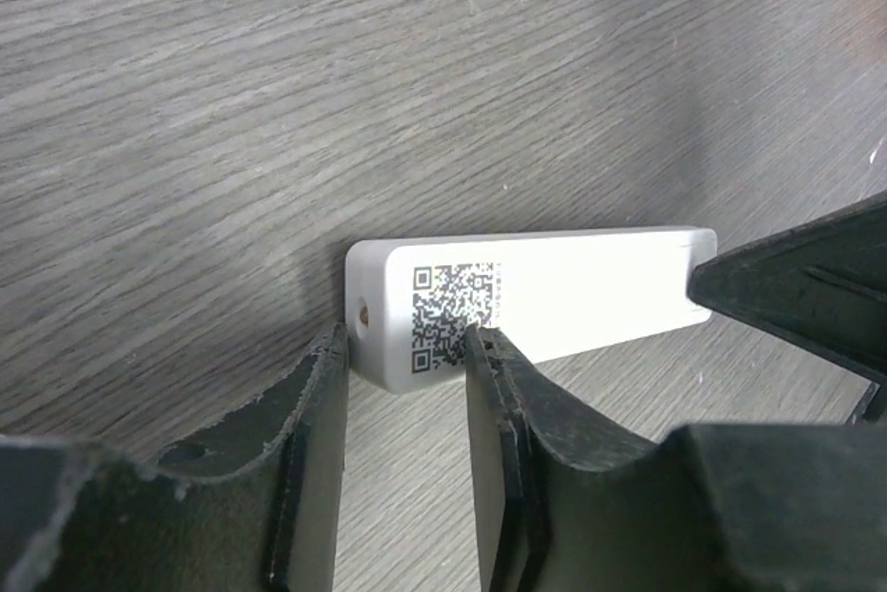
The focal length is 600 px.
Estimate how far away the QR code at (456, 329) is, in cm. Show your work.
Actual span ≈ 2.5 cm
Endpoints: (456, 265), (456, 365)
Apparent span = 365 − 265 = 100 px
Distance from the camera = focal length × actual span ÷ apparent span = 600 × 2.5 ÷ 100 = 15.0 cm
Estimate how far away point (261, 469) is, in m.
0.06
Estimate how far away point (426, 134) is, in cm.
16.5
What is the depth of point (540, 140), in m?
0.19
